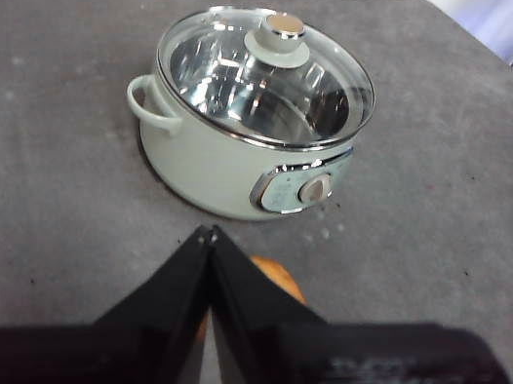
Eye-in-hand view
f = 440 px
[INFO] width (the pot): 22.2 centimeters.
[INFO] camera range to the pot: 42.5 centimeters.
